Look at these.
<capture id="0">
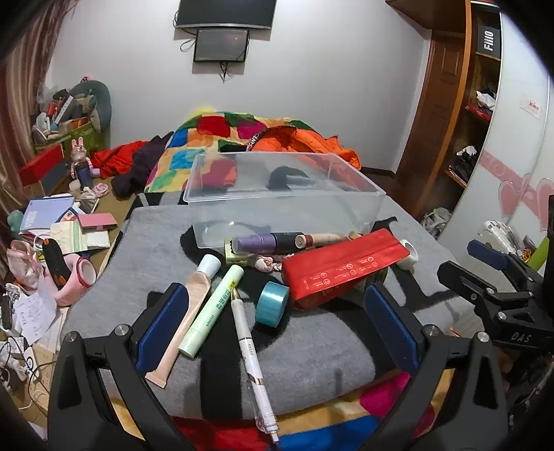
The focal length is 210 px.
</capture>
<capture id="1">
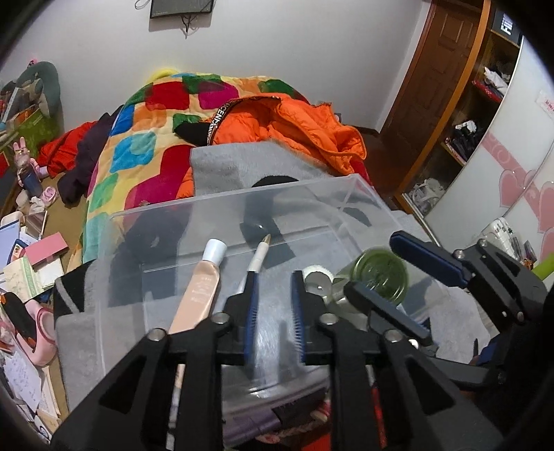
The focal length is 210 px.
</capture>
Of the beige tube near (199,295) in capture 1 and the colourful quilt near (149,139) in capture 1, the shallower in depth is the beige tube.
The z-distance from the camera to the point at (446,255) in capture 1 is 9.6 cm.
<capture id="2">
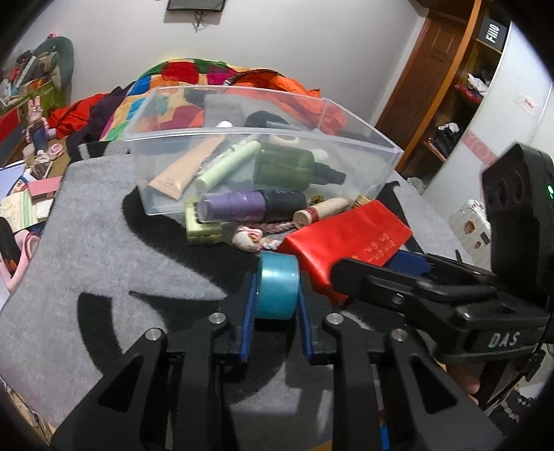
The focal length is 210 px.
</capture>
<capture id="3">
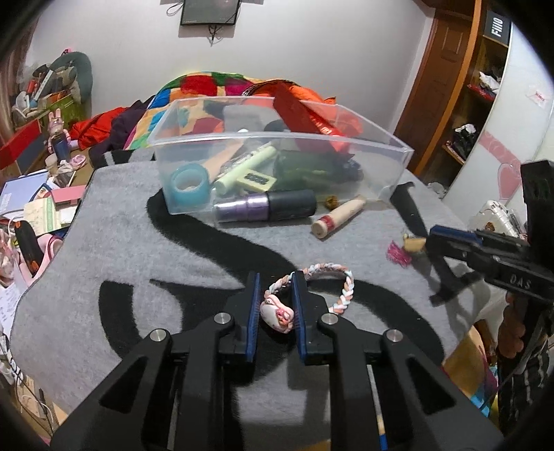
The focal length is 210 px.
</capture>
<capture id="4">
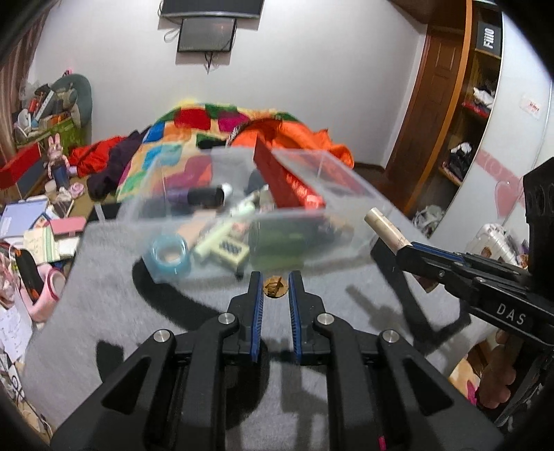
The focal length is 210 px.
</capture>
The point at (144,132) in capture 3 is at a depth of 50.1 cm.
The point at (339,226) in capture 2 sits 15.1 cm from the camera.
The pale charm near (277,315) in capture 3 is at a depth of 10.8 cm.
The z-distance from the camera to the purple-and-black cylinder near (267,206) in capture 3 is 17.1 cm.
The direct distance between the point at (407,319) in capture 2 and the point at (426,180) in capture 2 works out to 182.2 cm.
